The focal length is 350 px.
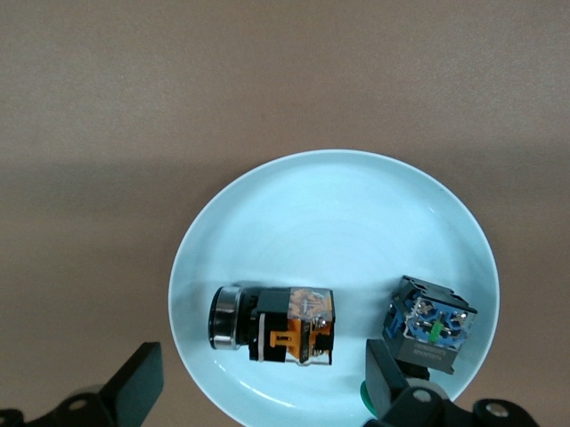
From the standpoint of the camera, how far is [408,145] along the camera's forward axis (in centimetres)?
19.0

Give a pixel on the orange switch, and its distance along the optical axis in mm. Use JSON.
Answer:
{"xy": [279, 324], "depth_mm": 178}

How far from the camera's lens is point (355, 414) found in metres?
0.221

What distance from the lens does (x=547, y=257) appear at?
0.202m

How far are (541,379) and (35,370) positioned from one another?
33.7cm

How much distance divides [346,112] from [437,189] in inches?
2.48

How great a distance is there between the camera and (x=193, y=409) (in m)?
0.238

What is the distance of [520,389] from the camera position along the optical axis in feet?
0.735

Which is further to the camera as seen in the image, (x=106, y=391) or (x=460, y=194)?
(x=460, y=194)

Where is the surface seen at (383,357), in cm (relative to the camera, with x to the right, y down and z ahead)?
(3.7, 5.4, 13.2)

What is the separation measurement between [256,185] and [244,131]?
31 mm

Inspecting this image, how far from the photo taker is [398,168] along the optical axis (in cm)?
17.5

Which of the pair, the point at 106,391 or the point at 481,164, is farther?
the point at 481,164

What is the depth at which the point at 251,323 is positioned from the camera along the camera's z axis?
17.9 cm

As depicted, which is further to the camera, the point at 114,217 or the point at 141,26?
the point at 114,217

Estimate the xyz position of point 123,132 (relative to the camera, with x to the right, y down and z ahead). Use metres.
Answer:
(-0.093, -0.048, 0.194)

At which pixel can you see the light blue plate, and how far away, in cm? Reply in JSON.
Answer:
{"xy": [338, 222], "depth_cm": 19.8}

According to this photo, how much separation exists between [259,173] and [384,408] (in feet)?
0.386

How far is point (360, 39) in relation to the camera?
0.178 m
